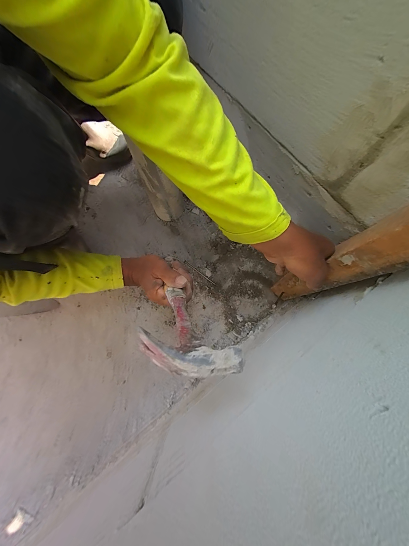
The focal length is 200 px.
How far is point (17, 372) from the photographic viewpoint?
0.443 m

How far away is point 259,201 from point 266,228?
31 mm

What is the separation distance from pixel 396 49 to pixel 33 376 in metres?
0.719

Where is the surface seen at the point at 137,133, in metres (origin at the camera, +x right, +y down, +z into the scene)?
(-0.064, -0.133, 0.194)

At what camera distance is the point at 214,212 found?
0.235 m

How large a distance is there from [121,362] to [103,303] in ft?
0.459

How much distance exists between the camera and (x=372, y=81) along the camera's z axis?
177 millimetres

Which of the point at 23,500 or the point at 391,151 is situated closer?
the point at 391,151

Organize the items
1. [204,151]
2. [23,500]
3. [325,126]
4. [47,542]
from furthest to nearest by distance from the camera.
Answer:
[23,500] → [47,542] → [325,126] → [204,151]

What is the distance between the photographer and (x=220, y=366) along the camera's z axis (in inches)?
7.21

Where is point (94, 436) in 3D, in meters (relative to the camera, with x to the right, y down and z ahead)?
(-0.224, 0.333, 0.414)

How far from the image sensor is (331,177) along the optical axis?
26.2 cm

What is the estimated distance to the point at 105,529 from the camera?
20.0 centimetres

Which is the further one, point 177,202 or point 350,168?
point 177,202

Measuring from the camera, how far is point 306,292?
36.1 cm

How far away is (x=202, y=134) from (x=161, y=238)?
1.176 feet

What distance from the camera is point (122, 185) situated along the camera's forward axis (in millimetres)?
564

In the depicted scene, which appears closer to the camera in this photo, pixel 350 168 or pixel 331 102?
pixel 331 102

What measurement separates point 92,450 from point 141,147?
0.547 m

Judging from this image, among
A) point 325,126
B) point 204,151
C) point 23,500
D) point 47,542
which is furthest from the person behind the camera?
point 23,500

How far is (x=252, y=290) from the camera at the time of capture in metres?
0.489

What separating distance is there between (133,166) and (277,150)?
0.426 meters

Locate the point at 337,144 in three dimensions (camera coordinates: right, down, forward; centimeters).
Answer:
(15.1, -14.7, 23.1)
